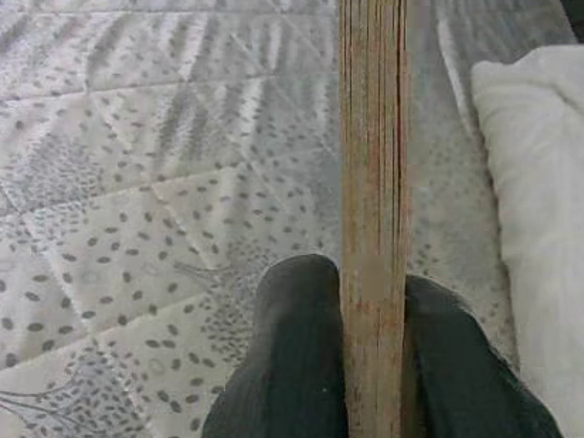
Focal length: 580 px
Query: distance from camera to pixel (374, 10), in centimetres? Leave out the unit.
Result: 7.6
Query: distance from camera to pixel (372, 34), in centimetres? Leave out the unit.
Result: 7.7
Query: distance from camera to pixel (21, 231), in centimetres? Leave out the unit.
Result: 38.0
